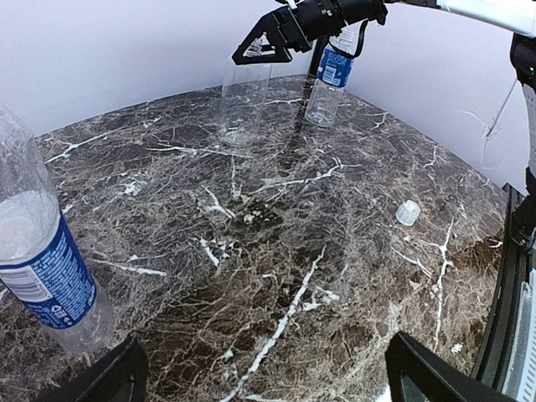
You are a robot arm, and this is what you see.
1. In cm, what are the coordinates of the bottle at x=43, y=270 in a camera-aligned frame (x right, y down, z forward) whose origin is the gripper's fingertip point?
[-11.6, -1.8, 2.6]
